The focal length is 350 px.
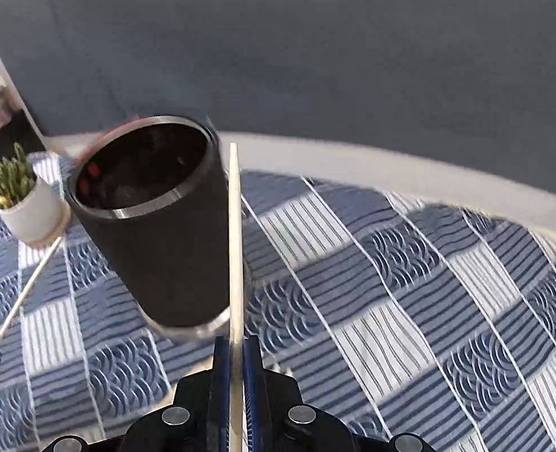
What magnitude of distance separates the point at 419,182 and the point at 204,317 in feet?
1.11

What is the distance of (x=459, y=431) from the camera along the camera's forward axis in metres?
0.23

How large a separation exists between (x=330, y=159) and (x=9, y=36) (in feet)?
1.82

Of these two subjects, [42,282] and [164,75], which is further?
[164,75]

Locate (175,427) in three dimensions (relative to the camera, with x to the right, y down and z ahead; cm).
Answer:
(-2.3, 4.8, 7.0)

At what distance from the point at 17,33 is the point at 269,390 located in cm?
61.4

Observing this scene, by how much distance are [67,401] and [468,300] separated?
0.41 metres

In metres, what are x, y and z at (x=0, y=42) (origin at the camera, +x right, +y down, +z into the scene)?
(-0.449, -0.336, 0.390)

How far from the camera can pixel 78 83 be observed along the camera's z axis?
45.3cm

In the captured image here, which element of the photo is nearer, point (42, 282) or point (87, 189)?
point (87, 189)

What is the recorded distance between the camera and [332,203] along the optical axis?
0.40 meters

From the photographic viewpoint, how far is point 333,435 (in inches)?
2.75

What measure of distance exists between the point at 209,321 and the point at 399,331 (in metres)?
0.17

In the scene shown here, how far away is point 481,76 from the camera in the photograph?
1.050 ft

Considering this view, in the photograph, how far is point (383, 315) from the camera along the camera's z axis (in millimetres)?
309

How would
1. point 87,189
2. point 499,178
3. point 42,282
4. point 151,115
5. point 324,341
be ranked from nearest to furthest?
point 87,189 → point 324,341 → point 42,282 → point 499,178 → point 151,115

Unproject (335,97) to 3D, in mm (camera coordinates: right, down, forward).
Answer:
(73, -157, 403)

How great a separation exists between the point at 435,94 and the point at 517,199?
21.0cm

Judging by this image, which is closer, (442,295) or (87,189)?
(87,189)

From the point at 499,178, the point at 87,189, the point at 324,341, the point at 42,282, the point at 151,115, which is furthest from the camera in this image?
the point at 151,115

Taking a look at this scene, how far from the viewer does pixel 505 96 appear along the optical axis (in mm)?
325

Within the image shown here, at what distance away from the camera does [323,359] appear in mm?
285

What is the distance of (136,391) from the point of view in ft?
0.87
